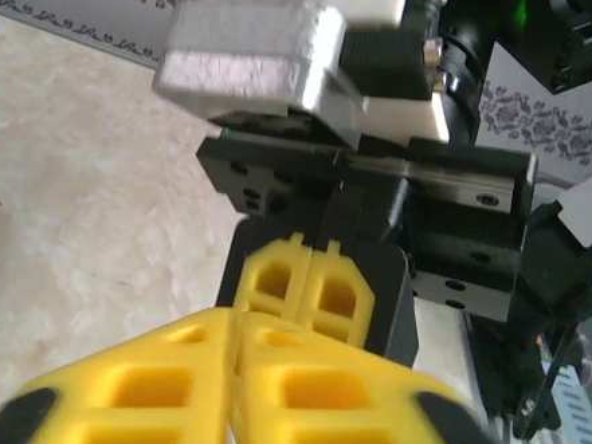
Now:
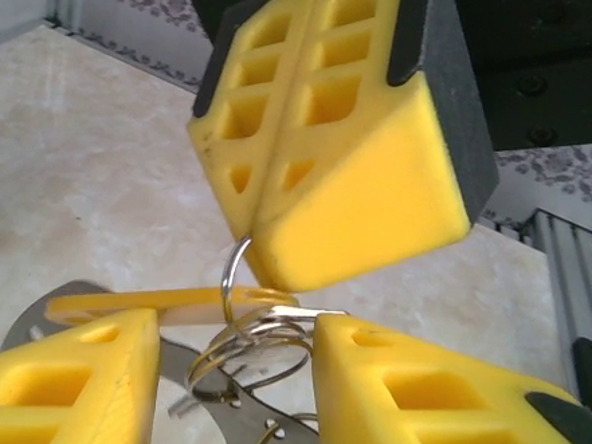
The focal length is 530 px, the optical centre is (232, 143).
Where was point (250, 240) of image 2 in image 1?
moved
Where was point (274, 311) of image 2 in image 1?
moved
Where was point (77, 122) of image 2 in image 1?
out of view
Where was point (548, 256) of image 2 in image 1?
hidden
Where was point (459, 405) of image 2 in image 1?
on the gripper
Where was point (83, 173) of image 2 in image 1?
out of view
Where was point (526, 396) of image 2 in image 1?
on the gripper
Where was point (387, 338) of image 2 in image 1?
on the gripper
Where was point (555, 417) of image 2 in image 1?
on the gripper
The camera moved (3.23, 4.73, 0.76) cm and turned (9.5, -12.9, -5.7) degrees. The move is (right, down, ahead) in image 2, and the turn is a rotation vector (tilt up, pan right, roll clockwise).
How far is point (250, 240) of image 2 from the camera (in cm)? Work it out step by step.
Same point in image 1: it moved, so can't triangulate
Depth ≈ 8.7 cm
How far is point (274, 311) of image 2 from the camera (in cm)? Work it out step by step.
Same point in image 1: it moved, so can't triangulate
Depth ≈ 9.6 cm
